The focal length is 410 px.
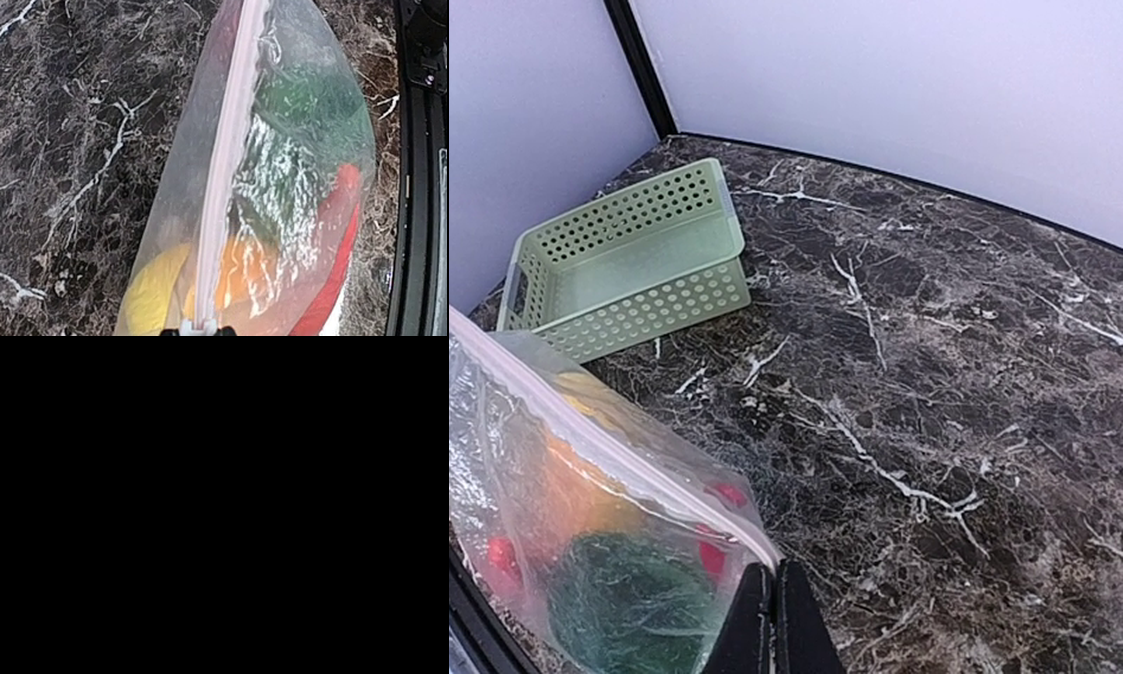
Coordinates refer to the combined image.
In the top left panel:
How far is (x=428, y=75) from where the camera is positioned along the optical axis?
52.4cm

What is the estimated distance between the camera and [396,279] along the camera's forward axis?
40.5 cm

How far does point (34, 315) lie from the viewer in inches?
13.99

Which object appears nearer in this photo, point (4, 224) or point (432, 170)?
point (4, 224)

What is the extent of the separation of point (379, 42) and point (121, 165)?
40.8 centimetres

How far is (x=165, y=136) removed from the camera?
45.5 centimetres

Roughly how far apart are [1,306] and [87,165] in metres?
0.180

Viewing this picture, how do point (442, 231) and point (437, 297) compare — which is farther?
point (442, 231)

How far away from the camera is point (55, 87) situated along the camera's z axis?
1.547 feet

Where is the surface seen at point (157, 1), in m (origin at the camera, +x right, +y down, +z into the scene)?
(-0.095, -0.241, 0.552)

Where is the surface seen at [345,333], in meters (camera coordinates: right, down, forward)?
(0.124, 0.167, 0.377)

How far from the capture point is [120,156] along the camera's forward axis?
0.441 metres

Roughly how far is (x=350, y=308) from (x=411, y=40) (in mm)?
394

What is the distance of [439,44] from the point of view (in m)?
0.525

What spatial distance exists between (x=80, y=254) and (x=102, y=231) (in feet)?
0.112

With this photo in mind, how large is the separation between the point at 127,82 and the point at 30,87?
5.04 inches

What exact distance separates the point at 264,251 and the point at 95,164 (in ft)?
1.051

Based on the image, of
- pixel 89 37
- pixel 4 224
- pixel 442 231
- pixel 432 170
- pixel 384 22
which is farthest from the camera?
pixel 384 22

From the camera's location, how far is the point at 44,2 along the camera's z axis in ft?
1.764

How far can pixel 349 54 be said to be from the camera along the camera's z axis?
1.763 ft

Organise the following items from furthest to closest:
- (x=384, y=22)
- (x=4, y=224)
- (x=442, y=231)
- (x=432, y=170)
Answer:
(x=384, y=22), (x=432, y=170), (x=442, y=231), (x=4, y=224)

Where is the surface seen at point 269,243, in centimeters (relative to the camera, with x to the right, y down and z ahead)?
(1.8, 3.0, 15.8)
